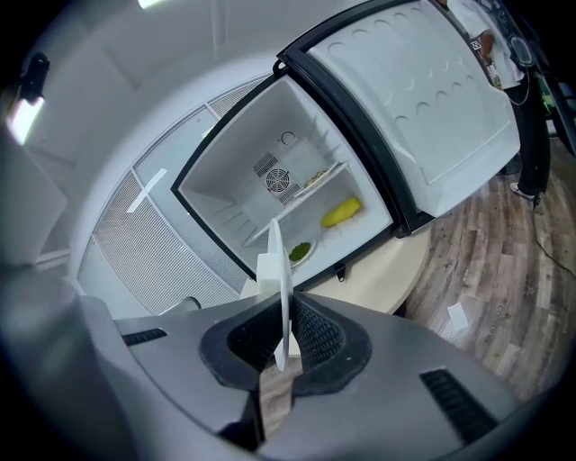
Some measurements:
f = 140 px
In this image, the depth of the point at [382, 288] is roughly 23.3 cm.
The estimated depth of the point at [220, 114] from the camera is 113.1 cm.
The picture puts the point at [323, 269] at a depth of 34.5 cm.
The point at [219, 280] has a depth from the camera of 123.5 cm.
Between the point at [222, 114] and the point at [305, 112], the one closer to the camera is the point at [305, 112].
